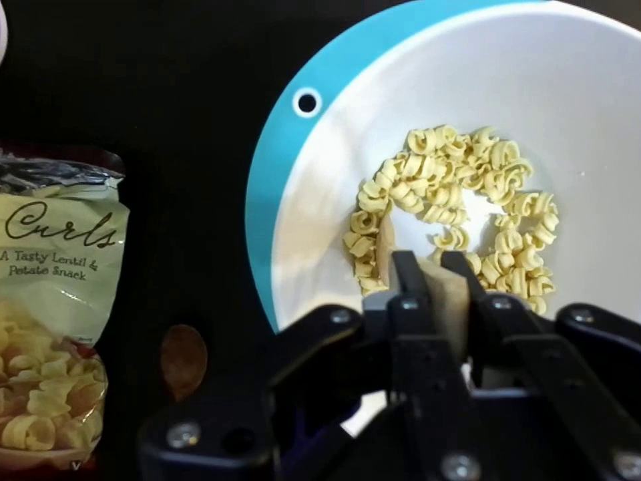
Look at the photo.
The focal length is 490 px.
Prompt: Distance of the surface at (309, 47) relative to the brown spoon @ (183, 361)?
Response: 29.2 cm

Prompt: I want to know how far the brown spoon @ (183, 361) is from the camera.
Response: 44.4 cm

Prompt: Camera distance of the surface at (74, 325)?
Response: 41.1 cm

